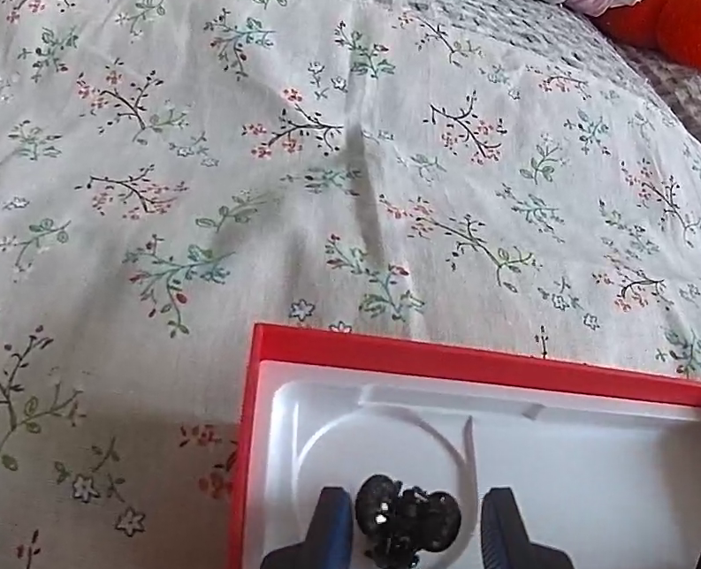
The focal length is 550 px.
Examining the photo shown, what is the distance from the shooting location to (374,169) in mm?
293

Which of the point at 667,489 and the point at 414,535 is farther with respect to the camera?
the point at 667,489

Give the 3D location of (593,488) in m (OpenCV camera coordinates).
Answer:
(0.075, 0.061, 0.147)

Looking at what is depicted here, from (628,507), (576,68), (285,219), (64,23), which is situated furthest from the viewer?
(576,68)

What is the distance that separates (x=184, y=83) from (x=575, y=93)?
27.6 centimetres

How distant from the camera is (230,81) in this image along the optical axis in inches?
12.27

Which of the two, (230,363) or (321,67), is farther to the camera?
(321,67)

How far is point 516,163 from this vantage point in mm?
345

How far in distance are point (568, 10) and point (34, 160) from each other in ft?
2.218

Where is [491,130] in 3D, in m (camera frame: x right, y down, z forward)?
(0.091, -0.106, 0.348)

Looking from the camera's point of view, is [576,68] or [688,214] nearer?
[688,214]

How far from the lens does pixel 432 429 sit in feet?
0.502

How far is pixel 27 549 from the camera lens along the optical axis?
5.09 inches

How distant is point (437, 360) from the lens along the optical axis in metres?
0.148

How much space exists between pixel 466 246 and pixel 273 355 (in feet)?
0.457

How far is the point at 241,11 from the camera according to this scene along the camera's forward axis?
1.056ft

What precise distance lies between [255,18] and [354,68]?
74mm

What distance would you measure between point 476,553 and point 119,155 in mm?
258

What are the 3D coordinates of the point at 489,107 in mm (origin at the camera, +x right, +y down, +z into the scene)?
(90, -123, 350)

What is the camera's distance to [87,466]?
0.152 m

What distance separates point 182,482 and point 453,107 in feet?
0.932

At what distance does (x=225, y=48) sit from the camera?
31.4 cm

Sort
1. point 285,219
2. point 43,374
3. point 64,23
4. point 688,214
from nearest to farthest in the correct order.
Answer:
point 43,374, point 285,219, point 64,23, point 688,214
